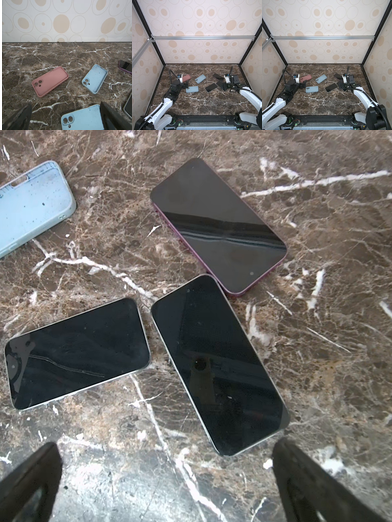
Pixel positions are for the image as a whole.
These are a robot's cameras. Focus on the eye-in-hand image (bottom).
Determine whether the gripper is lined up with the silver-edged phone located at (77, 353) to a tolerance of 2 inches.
No

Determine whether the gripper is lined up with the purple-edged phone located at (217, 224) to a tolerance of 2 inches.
No

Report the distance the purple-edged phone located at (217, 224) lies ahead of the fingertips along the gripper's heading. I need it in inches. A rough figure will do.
7 inches

